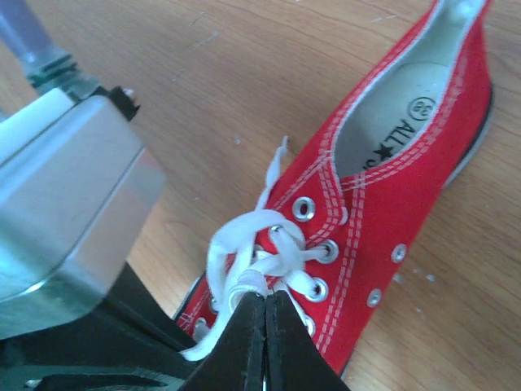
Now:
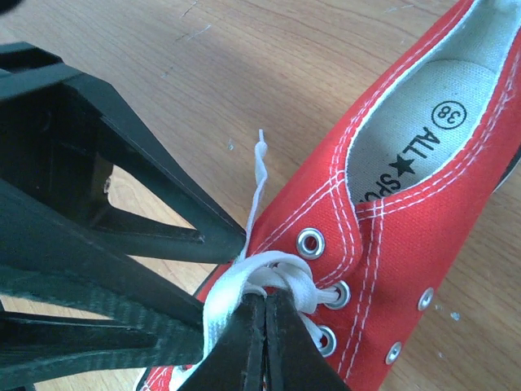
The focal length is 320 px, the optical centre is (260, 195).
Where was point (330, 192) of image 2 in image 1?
[320, 168]
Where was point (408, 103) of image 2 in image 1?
[387, 98]
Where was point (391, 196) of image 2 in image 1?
[369, 170]
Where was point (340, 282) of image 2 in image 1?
[329, 240]
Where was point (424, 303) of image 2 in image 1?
[398, 257]
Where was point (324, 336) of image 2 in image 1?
[317, 285]
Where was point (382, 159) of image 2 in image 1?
[367, 147]
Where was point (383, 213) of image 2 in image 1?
[363, 184]
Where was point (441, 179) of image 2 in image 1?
[409, 156]
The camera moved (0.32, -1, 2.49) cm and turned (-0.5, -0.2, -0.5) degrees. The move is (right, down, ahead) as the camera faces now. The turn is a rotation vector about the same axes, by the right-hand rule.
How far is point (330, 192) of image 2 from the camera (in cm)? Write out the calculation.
Match in image 1: (320, 168)
Lens distortion: small
Corrected for the turn = (320, 168) rotated by (0.5, 0.2, 0.5) degrees = (321, 166)
Shift in y = 166 - 192 = -26 px
Pixels from centre = 166 - 195 = -29 px
Depth = (focal length * move down - pixels from centre * move ahead) / shift = (320 * (-1) - (-29) * 2.49) / (-26) = (-320 - (-72.21)) / (-26) = -247.79 / (-26) = 9.5 cm
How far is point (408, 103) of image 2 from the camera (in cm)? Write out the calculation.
Match in image 1: (387, 98)
Lens distortion: small
Corrected for the turn = (387, 98) rotated by (0.5, 0.2, 0.5) degrees = (389, 96)
Shift in x = 389 - 408 = -19 px
Pixels from centre = 389 - 260 = 129 px
Depth = (focal length * move right - pixels from centre * move ahead) / shift = (320 * 0.32 - 129 * 2.49) / (-19) = (102.4 - 321.21) / (-19) = -218.81 / (-19) = 11.5 cm
